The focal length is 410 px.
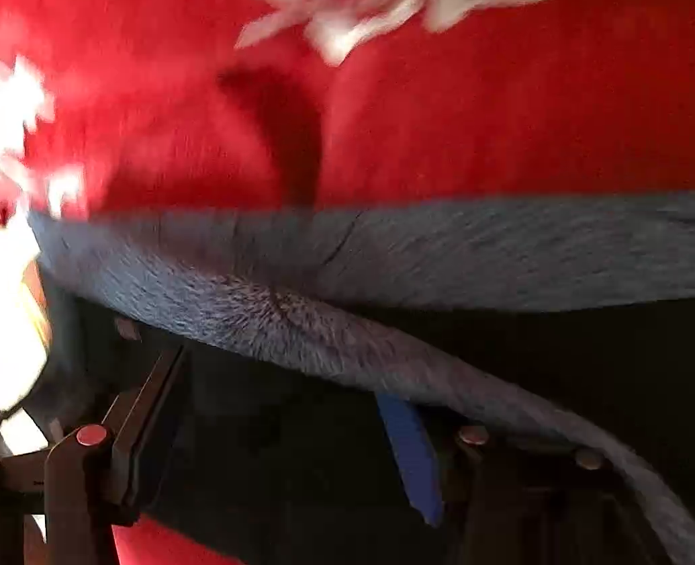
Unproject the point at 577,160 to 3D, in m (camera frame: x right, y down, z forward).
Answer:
(0.084, -0.041, 0.126)

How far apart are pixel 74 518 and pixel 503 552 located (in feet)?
0.234

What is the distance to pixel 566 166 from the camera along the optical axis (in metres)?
0.129

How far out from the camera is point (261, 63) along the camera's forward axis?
0.645ft

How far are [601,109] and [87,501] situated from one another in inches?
7.13

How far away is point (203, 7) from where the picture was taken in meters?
0.153

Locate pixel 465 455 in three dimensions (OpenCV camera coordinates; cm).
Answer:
(2.6, 3.7, 8.0)

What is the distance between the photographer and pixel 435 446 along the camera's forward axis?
0.275 ft

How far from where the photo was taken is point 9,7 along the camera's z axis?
0.428ft

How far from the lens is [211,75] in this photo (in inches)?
8.07

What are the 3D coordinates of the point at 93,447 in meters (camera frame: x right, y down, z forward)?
(-0.049, 0.034, 0.066)

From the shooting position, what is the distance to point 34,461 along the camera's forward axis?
0.062 meters

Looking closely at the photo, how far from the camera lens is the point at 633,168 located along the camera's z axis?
0.115m

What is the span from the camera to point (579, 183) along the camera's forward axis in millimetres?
127
